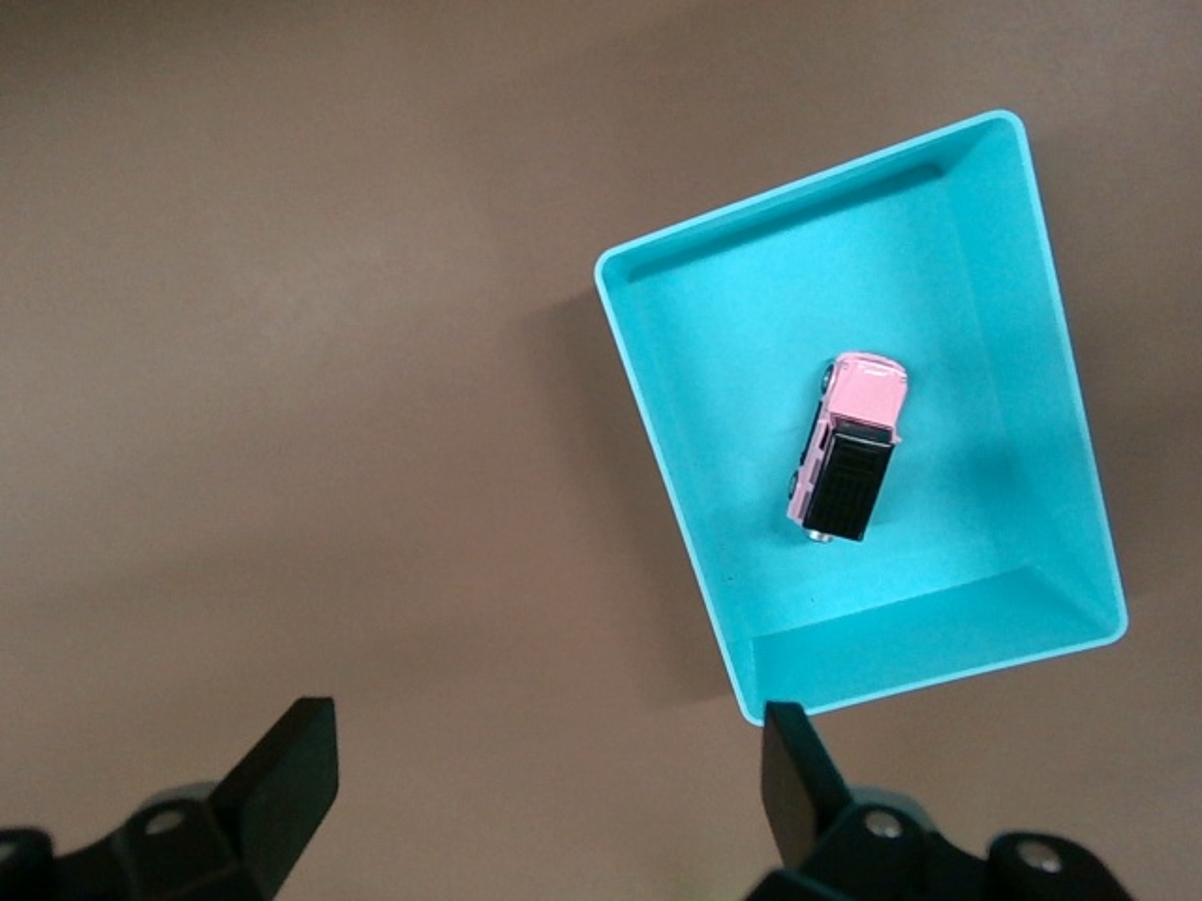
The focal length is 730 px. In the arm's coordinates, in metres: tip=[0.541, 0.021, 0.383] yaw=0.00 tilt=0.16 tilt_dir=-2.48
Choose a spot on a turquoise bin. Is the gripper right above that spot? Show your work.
Turquoise bin: at (662, 436)
Where the gripper would land: (649, 424)
Offset right in the picture ≈ 0.011 m
Offset up in the picture ≈ 0.005 m
Picture right, in the arm's axes = (cos(yaw), sin(yaw)) = (cos(0.00), sin(0.00)) = (1.000, 0.000)
Picture up, in the arm's axes = (-sin(yaw), cos(yaw)) = (0.000, 1.000)
Move = offset right * picture right + offset up * picture up = 0.011 * (1.000, 0.000) + 0.005 * (0.000, 1.000) = (0.011, 0.005) m
Goal = tip + move = (0.541, 0.021) + (0.011, 0.005) = (0.552, 0.026) m
Length of the move = sqrt(0.011^2 + 0.005^2) = 0.012 m
Lined up (within 0.02 m)? 0.012 < 0.02, so yes
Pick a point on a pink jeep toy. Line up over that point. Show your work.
Pink jeep toy: at (849, 447)
Where the gripper would land: (649, 424)
Offset right in the picture ≈ 0.134 m
Offset up in the picture ≈ -0.006 m
Picture right, in the arm's axes = (cos(yaw), sin(yaw)) = (cos(0.00), sin(0.00)) = (1.000, 0.000)
Picture up, in the arm's axes = (-sin(yaw), cos(yaw)) = (0.000, 1.000)
Move = offset right * picture right + offset up * picture up = 0.134 * (1.000, 0.000) + (-0.006) * (0.000, 1.000) = (0.134, -0.006) m
Goal = tip + move = (0.541, 0.021) + (0.134, -0.006) = (0.675, 0.015) m
Length of the move = sqrt(0.134^2 + (-0.006)^2) = 0.134 m
Lined up already (within 0.02 m)? 0.134 >= 0.02, so no
